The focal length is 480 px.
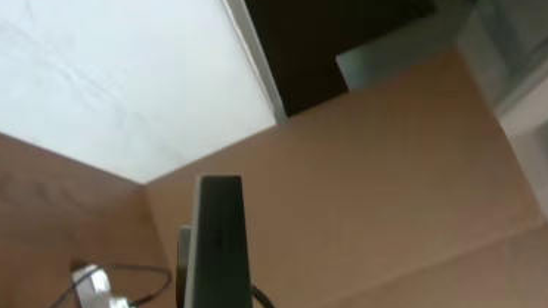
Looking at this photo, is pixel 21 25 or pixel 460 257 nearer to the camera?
pixel 21 25

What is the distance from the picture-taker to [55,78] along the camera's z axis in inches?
22.82

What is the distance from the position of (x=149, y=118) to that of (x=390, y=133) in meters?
0.519

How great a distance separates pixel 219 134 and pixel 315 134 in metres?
0.214

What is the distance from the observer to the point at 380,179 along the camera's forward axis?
103.8 centimetres

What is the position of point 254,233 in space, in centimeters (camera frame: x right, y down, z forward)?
(-4.5, 17.8, 106.1)

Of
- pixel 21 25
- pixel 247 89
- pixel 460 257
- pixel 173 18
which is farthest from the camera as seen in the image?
pixel 460 257

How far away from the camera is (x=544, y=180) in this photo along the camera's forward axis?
10.792 feet

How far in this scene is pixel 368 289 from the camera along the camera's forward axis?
99.6cm

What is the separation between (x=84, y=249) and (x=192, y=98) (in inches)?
11.96

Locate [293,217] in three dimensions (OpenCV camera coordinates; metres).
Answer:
(0.039, 0.140, 1.054)

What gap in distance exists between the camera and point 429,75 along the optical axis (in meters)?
1.065

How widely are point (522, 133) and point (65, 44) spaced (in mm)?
3375

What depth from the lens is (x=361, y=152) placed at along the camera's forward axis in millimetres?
1056

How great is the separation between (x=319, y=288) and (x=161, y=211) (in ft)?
1.337

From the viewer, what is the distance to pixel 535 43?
3.074 metres

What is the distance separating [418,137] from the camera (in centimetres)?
104.1

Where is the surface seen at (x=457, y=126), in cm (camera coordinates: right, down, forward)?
(37.2, -5.6, 103.3)

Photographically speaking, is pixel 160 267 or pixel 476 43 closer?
pixel 160 267

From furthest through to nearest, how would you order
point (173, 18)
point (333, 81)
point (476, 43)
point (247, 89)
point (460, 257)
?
1. point (476, 43)
2. point (333, 81)
3. point (460, 257)
4. point (247, 89)
5. point (173, 18)

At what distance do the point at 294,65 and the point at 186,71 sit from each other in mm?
371

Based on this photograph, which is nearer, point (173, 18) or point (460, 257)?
point (173, 18)

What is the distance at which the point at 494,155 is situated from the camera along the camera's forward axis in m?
1.009
